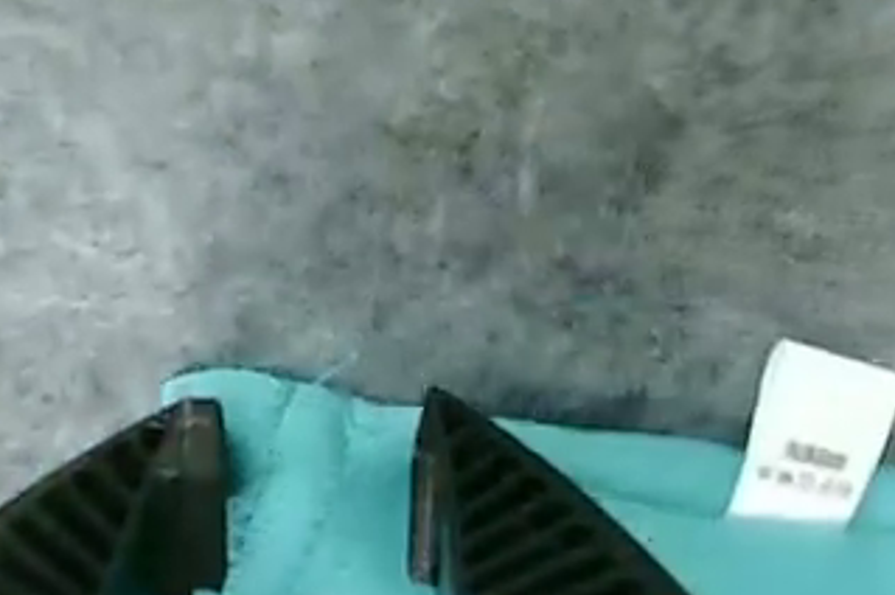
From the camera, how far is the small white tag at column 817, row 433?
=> 13 cm
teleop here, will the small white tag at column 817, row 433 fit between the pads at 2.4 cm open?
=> yes
